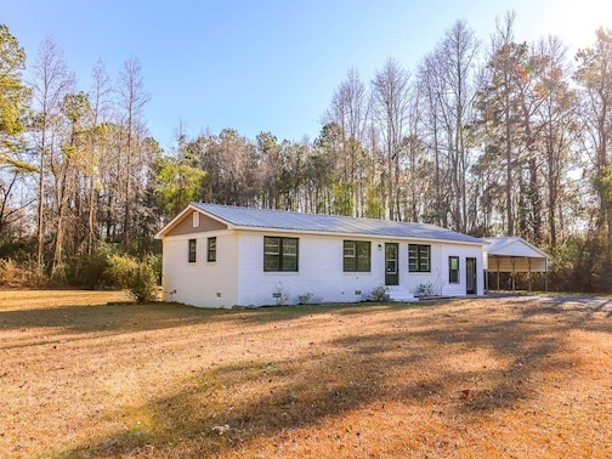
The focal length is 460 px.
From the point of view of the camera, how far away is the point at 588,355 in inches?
284

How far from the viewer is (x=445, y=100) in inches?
1275

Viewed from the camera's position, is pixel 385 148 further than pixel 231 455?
Yes

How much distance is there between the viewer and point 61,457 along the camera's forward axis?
12.5ft

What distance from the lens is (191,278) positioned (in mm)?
17480

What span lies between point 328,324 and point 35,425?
24.3 ft

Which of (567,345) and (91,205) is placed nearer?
(567,345)

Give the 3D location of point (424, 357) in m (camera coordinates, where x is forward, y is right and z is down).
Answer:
(7.18, 1.88, 2.04)

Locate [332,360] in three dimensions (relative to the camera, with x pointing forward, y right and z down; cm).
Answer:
(713, 41, 204)

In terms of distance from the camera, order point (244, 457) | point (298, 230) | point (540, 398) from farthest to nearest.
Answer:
point (298, 230)
point (540, 398)
point (244, 457)

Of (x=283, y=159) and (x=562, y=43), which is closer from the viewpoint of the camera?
(x=562, y=43)

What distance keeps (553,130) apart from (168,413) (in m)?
33.7

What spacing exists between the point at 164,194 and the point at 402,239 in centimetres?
2276

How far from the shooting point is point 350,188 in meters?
34.4

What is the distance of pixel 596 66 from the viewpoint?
2849 cm

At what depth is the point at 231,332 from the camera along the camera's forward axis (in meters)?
10.3

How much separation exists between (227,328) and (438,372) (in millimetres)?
5918

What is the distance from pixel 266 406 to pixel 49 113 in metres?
30.3

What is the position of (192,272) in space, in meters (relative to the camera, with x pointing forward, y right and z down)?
(17.44, -4.24, 1.62)

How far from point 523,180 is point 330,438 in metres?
33.4

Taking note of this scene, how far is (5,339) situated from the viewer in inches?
385

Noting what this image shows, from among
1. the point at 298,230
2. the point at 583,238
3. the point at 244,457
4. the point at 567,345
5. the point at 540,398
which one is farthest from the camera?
the point at 583,238

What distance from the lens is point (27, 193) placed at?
33806 mm
